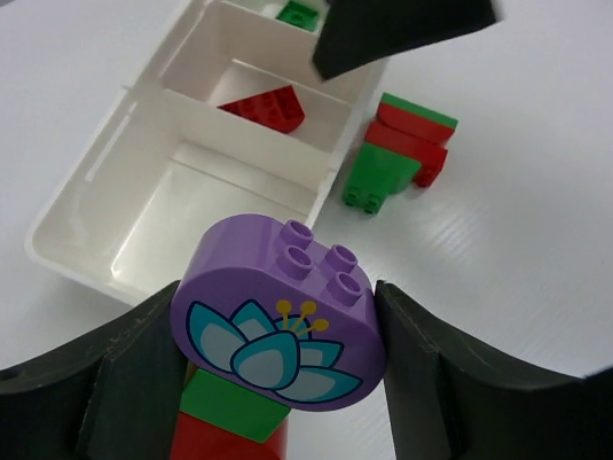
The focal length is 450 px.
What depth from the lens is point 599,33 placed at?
1.415 ft

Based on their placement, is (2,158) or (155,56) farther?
(2,158)

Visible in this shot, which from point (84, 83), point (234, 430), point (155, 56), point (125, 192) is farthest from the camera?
point (84, 83)

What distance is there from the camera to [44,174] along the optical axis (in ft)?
1.158

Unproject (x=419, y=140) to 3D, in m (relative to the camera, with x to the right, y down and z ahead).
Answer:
(0.087, -0.069, 0.347)

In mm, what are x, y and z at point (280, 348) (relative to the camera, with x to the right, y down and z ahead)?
(-7, 32, 121)

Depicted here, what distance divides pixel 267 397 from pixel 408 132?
26.7 cm

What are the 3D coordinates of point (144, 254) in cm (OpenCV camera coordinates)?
(-12.1, 1.8, 33.4)

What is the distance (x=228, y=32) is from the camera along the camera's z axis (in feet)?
1.183

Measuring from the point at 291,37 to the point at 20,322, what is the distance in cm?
28.7

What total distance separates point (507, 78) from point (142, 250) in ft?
1.143

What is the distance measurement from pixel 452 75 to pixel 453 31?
24.8 cm

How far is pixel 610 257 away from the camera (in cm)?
35.3

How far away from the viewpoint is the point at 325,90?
37.9 cm

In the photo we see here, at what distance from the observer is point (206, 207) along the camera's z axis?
34.9 centimetres

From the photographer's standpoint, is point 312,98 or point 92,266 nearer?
point 92,266

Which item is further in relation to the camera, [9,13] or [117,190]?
[9,13]

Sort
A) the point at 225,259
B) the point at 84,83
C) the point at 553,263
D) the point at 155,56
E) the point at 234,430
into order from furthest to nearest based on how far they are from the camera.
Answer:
the point at 84,83 → the point at 553,263 → the point at 155,56 → the point at 234,430 → the point at 225,259

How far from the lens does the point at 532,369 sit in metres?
0.075

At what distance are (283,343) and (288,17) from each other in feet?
1.187

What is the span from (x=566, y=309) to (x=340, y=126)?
22.6 centimetres

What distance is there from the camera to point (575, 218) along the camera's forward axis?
363 mm

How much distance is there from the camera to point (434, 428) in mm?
83
